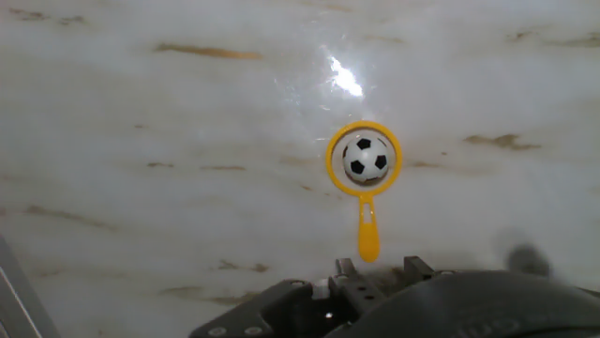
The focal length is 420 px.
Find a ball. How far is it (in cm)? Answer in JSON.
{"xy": [366, 154], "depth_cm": 30.0}
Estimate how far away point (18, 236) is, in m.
0.35
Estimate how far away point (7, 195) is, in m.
0.35
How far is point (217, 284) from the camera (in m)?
0.34
